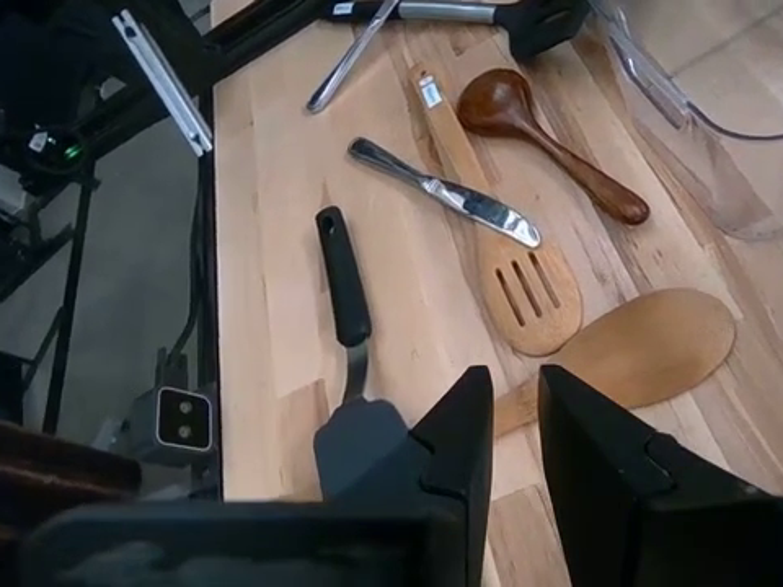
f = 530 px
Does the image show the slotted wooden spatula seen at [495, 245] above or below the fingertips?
Above
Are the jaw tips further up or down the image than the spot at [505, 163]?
Down
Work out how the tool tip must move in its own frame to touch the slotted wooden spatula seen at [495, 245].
0.5 cm right / 4.0 cm down / 25.6 cm forward
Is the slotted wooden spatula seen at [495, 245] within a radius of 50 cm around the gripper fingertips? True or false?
True
